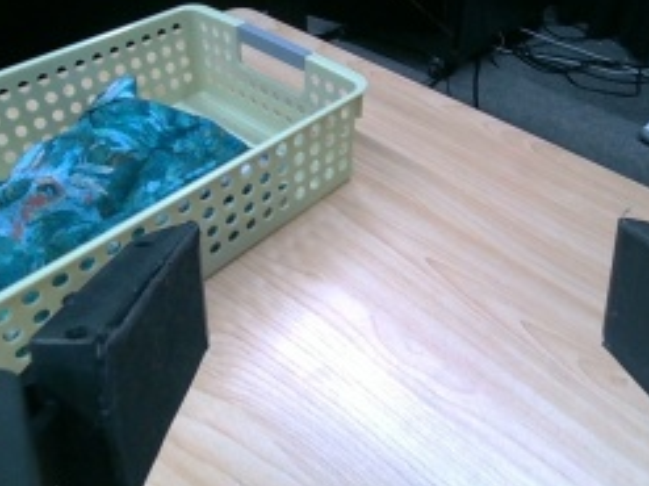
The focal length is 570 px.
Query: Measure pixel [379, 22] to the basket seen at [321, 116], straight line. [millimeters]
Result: Roughly 1565 mm.
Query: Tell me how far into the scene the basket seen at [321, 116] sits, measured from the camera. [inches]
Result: Roughly 14 in.
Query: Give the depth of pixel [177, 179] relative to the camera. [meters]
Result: Roughly 0.40 m.
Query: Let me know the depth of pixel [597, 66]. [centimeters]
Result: Roughly 189 cm.
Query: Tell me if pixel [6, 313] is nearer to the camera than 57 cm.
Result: Yes.
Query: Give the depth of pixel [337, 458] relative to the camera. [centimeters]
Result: Roughly 29 cm.
